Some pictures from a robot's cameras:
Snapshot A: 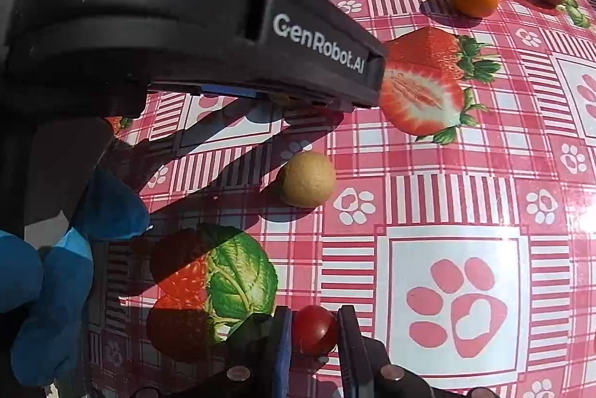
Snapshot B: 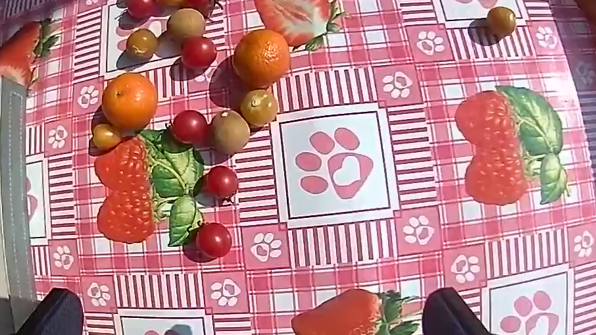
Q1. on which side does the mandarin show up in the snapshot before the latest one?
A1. Right

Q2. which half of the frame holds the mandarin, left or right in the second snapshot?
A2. Left

